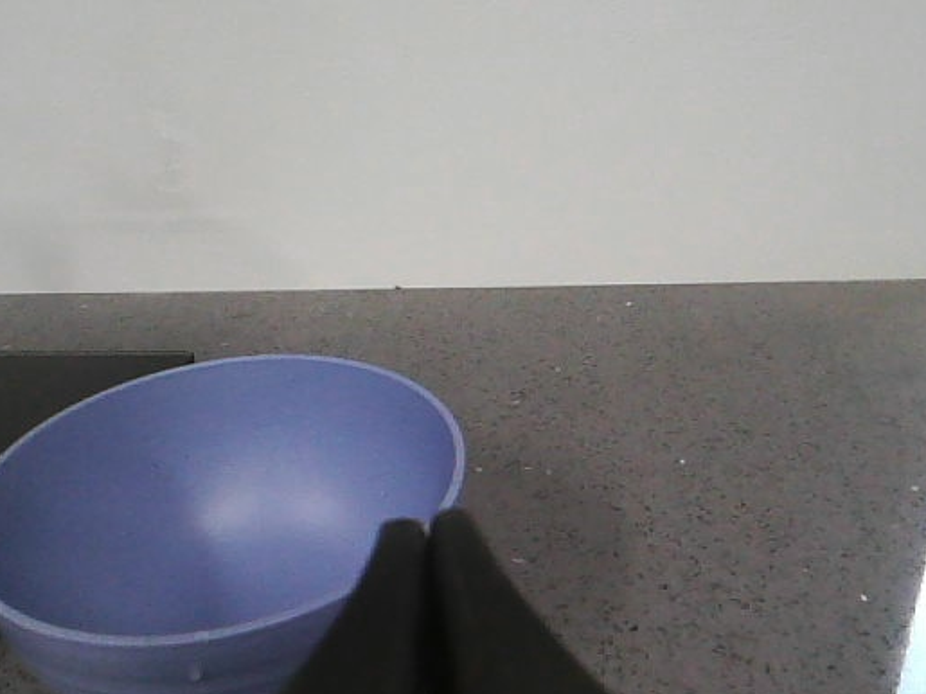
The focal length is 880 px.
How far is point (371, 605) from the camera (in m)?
0.089
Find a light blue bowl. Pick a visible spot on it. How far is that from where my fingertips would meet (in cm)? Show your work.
Where the fingertips would meet: at (436, 580), depth ~ 11.7 cm
Light blue bowl: at (166, 543), depth ~ 32.1 cm
Forward = object depth - fingertip depth = 32.1 - 11.7 = 20.4 cm
Right of the fingertips ~ -9.7 cm
Down from the fingertips ~ 4.2 cm
Straight-line distance = sqrt(forward**2 + right**2 + down**2) = sqrt(20.4**2 + (-9.7)**2 + 4.2**2) = 23.0 cm
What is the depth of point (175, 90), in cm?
54.3
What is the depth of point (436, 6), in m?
0.510
